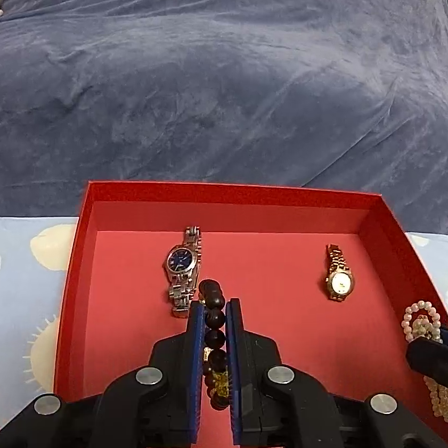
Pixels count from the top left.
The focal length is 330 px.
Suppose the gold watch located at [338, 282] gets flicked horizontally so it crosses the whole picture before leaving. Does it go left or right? left
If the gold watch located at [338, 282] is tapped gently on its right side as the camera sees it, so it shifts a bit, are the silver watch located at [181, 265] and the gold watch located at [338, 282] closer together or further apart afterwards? closer together
